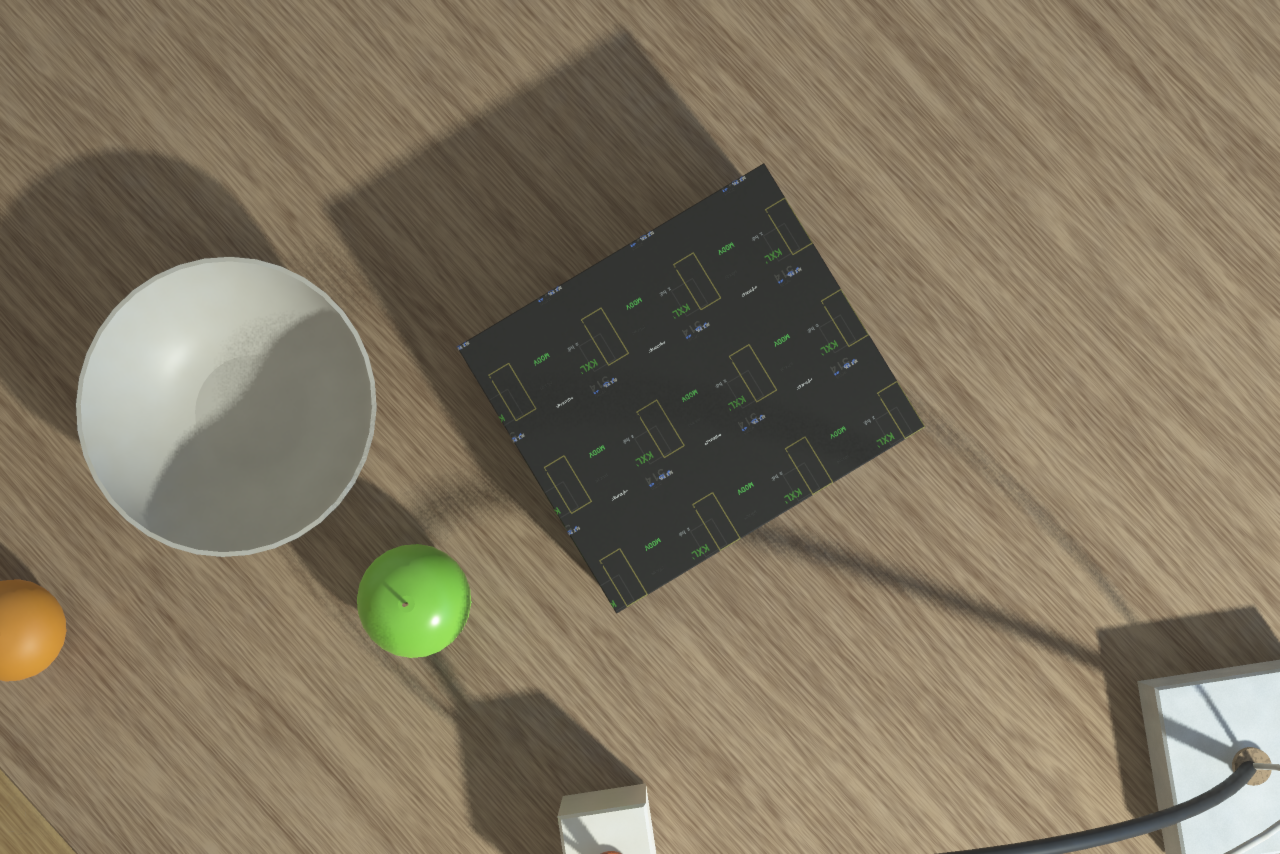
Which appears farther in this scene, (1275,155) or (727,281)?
(1275,155)

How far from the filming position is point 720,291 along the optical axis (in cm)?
97.9

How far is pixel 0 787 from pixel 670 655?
1221mm

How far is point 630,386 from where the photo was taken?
3.204ft

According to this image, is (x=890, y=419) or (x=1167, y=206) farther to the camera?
(x=1167, y=206)

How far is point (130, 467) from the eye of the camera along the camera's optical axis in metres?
1.027

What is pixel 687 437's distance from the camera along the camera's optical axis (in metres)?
0.975

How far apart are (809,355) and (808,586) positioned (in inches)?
6.91

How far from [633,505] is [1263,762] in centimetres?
44.6

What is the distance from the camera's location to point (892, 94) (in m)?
1.076

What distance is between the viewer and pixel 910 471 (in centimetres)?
106.4

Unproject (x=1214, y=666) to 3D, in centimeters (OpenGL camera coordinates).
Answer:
(39.3, -16.4, -105.8)

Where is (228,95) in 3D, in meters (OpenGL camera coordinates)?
(-0.286, 0.231, -1.077)

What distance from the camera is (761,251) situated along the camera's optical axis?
3.217ft

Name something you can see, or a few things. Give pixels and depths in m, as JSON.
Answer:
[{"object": "box", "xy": [690, 387], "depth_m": 0.976}]

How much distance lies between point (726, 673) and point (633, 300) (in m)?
0.268

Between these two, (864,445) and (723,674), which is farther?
(723,674)

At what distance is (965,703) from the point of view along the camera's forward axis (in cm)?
105.6
